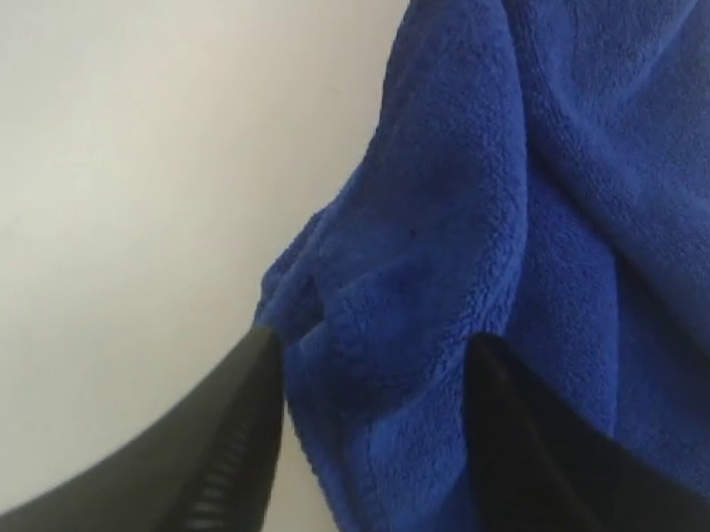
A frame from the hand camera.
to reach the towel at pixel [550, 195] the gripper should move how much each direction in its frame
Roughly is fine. right 5 cm, then up 2 cm, then forward 5 cm
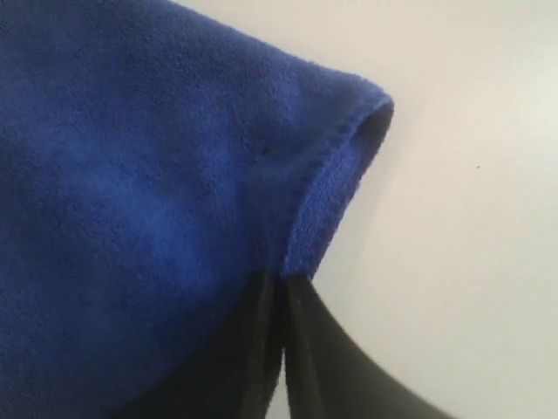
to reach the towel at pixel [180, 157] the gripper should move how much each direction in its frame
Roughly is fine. left 3 cm, then up 3 cm, then forward 4 cm
